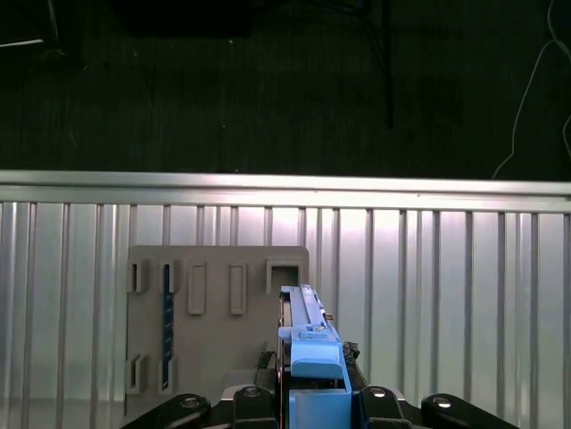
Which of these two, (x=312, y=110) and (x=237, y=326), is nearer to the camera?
(x=237, y=326)

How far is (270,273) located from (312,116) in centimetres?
98.6

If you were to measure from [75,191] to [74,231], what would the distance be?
46mm

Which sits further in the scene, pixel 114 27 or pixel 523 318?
pixel 114 27

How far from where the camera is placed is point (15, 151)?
49.07 inches

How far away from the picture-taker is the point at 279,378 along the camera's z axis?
0.125m

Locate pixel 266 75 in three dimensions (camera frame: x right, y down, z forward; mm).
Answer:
(-69, -510, 1258)

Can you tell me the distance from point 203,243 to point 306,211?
0.412ft

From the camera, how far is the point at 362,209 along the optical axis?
1.373 feet

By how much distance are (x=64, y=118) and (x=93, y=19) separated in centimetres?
37.0

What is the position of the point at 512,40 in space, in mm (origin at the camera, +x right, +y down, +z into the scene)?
(836, -654, 1285)

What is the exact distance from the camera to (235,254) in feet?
1.325

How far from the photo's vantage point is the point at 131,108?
1.252m

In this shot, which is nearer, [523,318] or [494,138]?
[523,318]

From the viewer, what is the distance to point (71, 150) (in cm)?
124.8

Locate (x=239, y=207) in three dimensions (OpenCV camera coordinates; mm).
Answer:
(-54, -13, 415)

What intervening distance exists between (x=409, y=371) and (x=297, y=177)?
10.36 inches

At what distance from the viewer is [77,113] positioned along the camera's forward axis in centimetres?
125.0

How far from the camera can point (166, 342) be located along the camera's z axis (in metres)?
0.383

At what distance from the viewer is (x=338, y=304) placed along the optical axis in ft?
1.357

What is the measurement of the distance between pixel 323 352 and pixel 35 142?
1.481 metres
